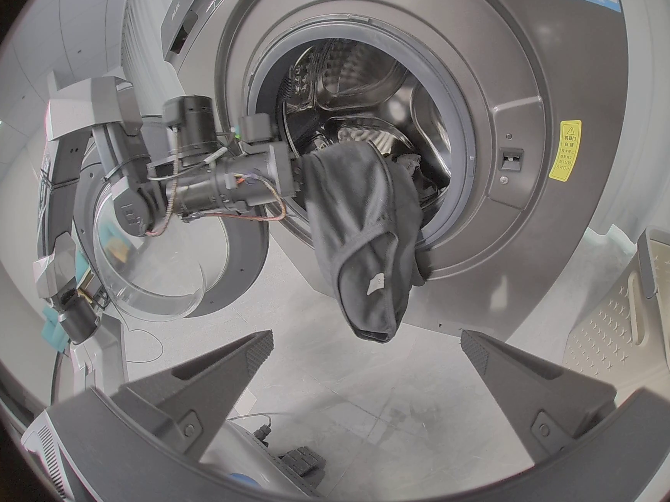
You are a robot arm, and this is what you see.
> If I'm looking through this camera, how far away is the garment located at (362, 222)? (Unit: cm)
approx. 22.3 cm
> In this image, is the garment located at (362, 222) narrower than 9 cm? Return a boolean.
false
